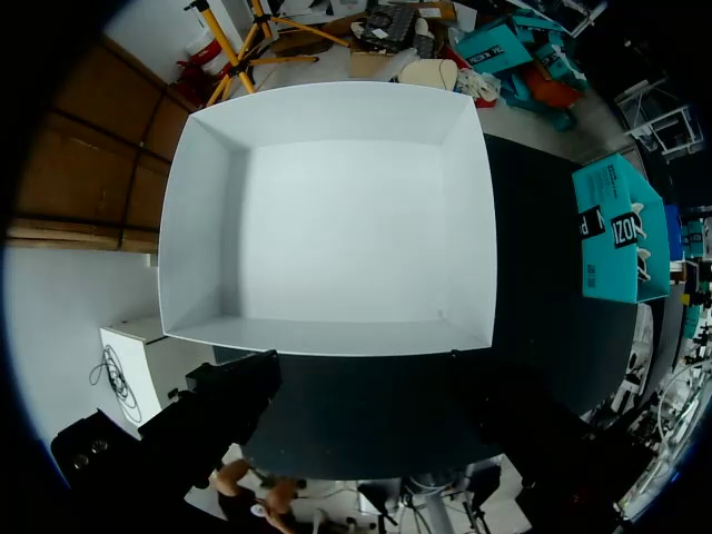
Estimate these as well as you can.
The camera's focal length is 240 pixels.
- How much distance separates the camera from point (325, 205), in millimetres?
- 341mm
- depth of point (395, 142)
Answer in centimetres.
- 34.0cm
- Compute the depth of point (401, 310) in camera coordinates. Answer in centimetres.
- 34.4cm
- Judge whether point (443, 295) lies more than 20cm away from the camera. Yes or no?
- Yes
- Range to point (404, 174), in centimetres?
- 34.2cm
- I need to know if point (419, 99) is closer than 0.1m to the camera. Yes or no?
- No
